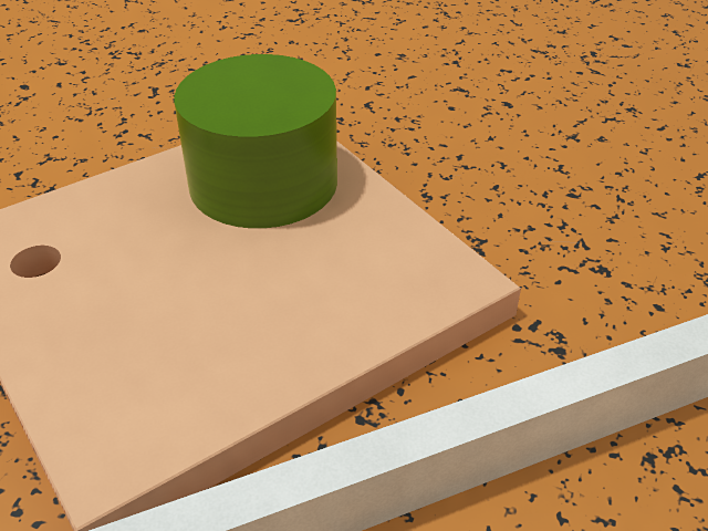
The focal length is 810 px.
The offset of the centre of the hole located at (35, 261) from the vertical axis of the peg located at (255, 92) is 84 mm.
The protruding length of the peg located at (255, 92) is 37 mm.
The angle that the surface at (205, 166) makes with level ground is 90 degrees.
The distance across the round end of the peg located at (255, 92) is 55 mm.
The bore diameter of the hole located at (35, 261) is 16 mm.
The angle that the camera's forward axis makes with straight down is 48 degrees.
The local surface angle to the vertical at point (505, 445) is 0 degrees.
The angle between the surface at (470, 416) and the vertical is 90 degrees.
